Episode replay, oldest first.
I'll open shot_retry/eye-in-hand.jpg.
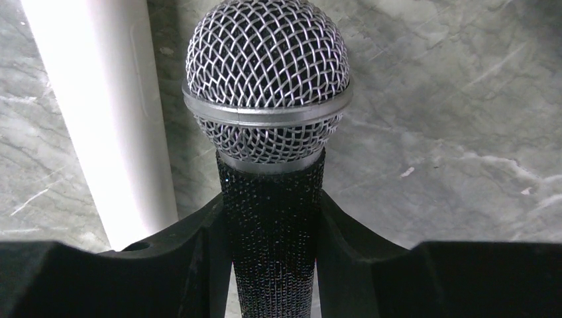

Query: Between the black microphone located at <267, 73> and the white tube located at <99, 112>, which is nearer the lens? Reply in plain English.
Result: The closer one is the black microphone.
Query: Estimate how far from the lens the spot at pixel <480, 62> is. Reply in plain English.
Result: The spot at pixel <480, 62> sits about 12.6cm away.
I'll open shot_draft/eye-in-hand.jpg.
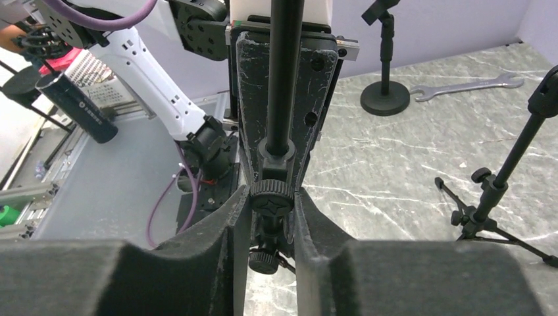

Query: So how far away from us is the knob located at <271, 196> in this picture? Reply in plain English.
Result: Looks like 13.2cm.
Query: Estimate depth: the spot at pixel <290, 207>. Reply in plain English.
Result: Somewhere near 13.8cm.
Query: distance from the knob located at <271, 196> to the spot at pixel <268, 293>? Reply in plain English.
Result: Straight line: 38.5cm.
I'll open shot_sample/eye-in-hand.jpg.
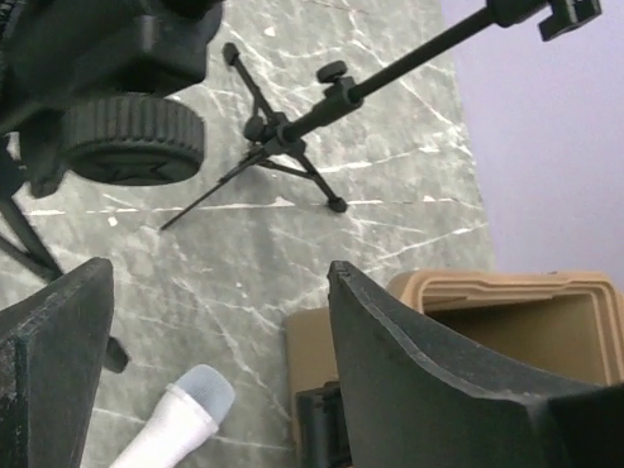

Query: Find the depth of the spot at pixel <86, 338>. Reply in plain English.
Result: That's 12.1cm.
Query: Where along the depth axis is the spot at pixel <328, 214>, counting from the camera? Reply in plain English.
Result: 54.9cm from the camera.
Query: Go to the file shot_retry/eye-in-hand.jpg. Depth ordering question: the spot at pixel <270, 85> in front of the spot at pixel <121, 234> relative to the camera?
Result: Yes.
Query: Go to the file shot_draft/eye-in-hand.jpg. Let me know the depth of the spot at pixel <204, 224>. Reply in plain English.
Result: I'd say 9.3cm.
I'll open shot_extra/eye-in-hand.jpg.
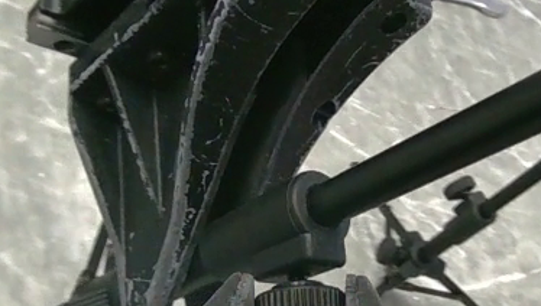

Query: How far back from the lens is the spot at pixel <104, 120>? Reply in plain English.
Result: 19.7cm, roughly.
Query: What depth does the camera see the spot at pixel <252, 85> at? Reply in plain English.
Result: Close to 16.3cm.
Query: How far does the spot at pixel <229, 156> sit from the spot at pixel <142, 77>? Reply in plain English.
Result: I get 3.6cm.
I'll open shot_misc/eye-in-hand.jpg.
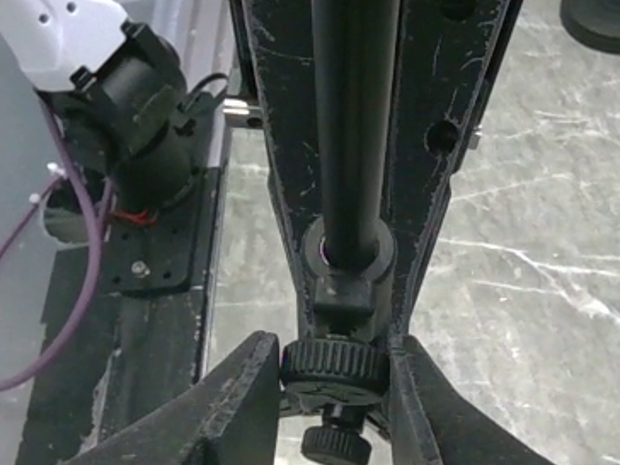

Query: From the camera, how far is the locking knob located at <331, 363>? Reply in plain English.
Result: Around 14.3cm.
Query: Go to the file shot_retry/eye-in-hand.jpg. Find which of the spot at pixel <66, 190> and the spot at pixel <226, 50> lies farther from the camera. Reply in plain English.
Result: The farther one is the spot at pixel <66, 190>.
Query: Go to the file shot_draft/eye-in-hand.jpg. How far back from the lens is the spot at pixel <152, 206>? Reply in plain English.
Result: Roughly 62.9cm.
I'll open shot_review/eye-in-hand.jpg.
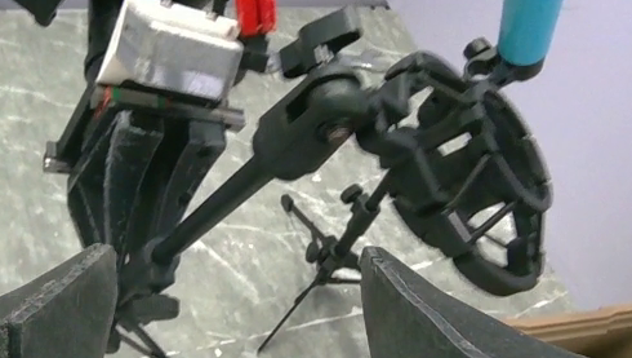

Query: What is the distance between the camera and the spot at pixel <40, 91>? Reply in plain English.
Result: About 66.0cm from the camera.
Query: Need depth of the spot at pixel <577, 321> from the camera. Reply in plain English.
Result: It's about 47.8cm away.
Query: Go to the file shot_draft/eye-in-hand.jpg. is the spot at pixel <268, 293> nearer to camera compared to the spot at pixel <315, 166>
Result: Yes.
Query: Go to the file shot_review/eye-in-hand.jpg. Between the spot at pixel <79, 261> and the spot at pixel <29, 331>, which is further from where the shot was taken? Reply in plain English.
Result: That would be the spot at pixel <79, 261>.
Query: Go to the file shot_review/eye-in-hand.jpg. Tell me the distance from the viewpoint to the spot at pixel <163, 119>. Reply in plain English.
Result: It's 25.9cm away.
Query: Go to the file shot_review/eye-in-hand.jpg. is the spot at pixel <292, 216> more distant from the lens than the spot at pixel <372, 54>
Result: No.
